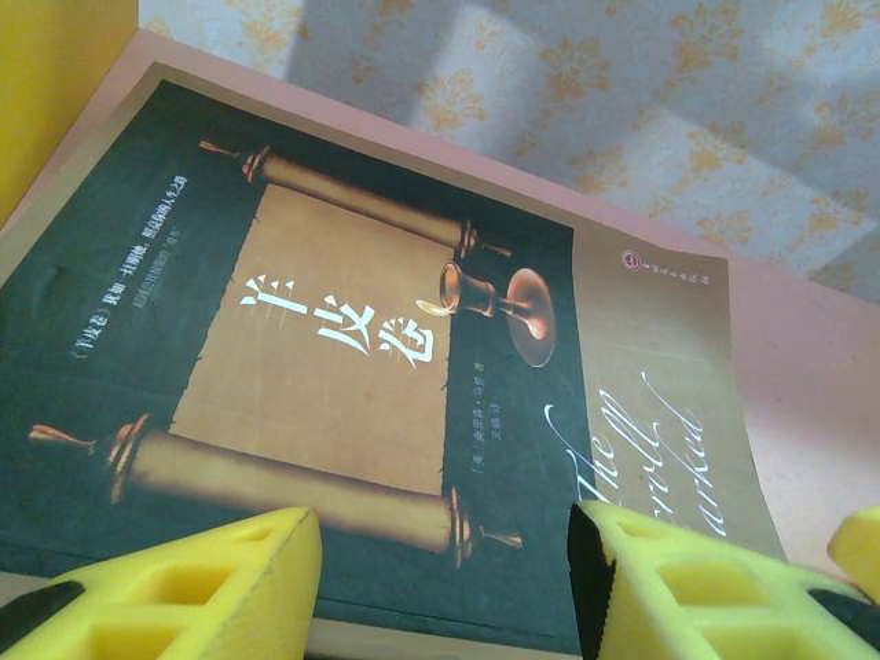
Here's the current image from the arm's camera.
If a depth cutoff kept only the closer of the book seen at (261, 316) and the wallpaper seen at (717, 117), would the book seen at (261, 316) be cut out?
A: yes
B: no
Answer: B
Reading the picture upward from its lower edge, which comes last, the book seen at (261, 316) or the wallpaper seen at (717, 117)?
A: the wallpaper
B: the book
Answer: A
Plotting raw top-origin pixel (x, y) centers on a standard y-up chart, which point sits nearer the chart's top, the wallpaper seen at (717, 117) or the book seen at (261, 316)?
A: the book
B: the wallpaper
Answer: A
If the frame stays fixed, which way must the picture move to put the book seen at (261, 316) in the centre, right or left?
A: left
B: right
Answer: B
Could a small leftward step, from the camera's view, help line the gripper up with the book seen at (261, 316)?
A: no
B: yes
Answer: B
